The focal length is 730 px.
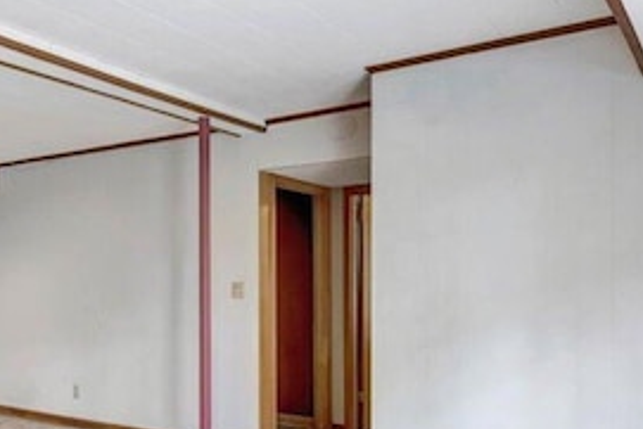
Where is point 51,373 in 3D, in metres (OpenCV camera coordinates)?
(-2.56, 1.50, 6.60)

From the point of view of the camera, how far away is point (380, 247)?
426 centimetres

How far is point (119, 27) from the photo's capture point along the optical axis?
3.58 meters

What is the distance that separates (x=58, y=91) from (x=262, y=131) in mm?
1547

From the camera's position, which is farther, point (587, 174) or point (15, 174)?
point (15, 174)

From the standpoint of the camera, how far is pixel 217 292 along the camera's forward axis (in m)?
5.68

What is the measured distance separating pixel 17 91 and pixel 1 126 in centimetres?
109

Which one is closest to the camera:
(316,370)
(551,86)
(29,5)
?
(29,5)

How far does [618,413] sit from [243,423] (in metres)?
2.88

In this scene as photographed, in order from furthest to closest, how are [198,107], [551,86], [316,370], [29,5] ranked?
[316,370]
[198,107]
[551,86]
[29,5]

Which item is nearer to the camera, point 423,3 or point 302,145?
point 423,3

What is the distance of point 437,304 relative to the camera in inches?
159

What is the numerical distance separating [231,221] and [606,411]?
3100 mm

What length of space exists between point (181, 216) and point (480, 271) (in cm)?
282

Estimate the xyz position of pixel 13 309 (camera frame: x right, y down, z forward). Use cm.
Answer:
(-310, 95, 703)

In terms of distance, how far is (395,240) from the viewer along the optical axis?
422cm

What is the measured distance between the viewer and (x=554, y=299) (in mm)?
3728

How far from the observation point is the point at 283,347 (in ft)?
22.7

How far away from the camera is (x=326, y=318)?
20.8 feet

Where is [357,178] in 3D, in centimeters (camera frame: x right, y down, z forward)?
(27, -26, 597)

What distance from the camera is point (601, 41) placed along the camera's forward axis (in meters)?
3.76

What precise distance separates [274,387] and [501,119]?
2.71 m
